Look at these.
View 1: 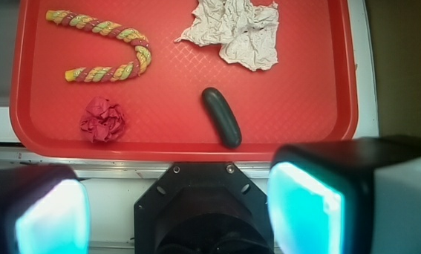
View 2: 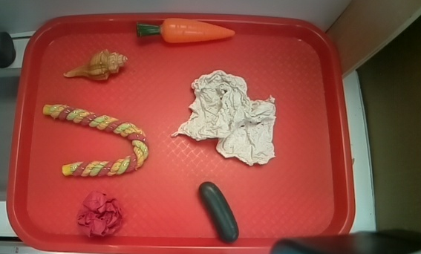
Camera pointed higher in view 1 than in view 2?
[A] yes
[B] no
[B]
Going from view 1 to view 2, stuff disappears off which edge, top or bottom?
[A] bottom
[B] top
[A]
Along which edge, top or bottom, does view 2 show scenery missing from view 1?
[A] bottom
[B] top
[B]
